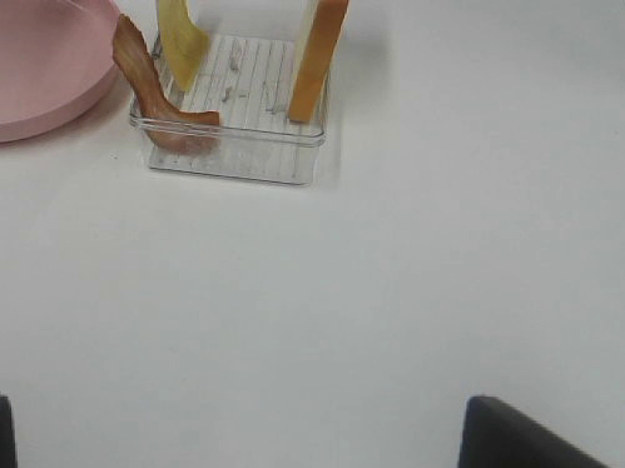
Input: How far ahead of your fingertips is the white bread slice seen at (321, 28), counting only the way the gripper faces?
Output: Around 34.4 centimeters forward.
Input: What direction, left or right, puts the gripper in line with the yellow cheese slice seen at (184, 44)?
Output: left
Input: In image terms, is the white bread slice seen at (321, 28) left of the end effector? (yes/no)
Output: no
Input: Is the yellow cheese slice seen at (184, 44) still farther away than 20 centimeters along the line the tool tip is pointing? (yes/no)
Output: yes
